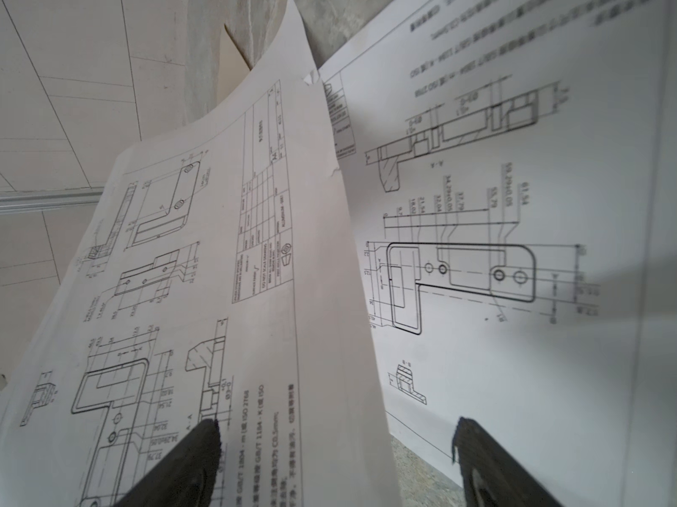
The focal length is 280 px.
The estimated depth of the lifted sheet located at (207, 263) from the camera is 14.6 centimeters.
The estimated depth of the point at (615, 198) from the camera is 8.1 centimeters.
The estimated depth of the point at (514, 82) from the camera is 9.7 centimeters.
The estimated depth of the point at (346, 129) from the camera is 17.1 centimeters.
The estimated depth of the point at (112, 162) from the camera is 66.8 centimeters.
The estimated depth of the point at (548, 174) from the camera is 9.3 centimeters.
